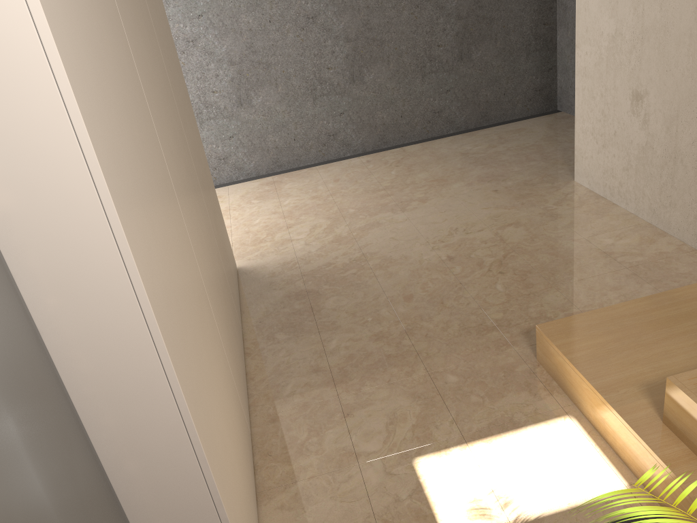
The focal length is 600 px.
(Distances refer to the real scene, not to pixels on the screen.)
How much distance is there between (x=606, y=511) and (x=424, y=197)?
2793mm

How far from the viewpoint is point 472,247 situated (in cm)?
356

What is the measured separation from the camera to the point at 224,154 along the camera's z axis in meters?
5.33

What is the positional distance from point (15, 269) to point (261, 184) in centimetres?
415

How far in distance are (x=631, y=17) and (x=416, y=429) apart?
2471 mm

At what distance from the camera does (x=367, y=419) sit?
2.41 metres

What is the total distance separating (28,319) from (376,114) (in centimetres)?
462

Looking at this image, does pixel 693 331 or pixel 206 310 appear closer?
pixel 206 310

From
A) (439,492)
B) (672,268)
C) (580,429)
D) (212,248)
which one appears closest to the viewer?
(439,492)

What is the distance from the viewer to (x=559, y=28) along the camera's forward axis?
5.41m

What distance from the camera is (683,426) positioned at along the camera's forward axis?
5.94 ft

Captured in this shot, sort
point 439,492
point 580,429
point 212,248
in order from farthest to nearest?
1. point 212,248
2. point 580,429
3. point 439,492

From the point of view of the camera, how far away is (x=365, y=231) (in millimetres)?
4006

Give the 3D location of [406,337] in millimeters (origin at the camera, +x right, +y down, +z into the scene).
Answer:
(276, 360, 2862)

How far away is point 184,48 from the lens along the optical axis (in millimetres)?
4908

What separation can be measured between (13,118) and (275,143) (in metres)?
4.42

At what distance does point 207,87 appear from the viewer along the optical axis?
200 inches

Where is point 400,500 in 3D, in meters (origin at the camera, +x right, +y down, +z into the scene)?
(0.18, 0.80, 2.03)

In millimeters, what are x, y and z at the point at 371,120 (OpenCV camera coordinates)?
(207, -1273, 5467)

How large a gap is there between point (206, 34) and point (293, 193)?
4.80 ft

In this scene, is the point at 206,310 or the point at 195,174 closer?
the point at 206,310

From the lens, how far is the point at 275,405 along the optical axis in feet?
8.45

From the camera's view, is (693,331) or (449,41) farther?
(449,41)
